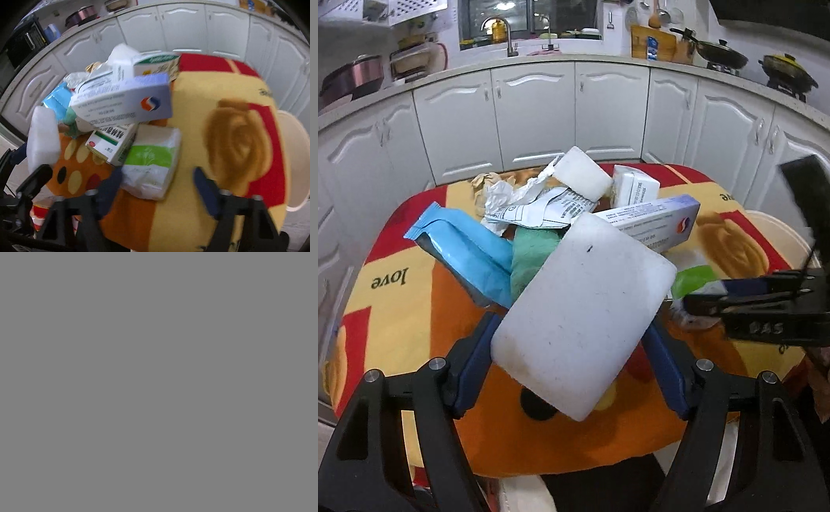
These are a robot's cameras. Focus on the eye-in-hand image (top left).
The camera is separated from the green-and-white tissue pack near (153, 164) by 11 centimeters.
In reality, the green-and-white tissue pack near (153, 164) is 5 centimeters wide.
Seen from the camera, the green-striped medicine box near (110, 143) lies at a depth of 12 centimeters.
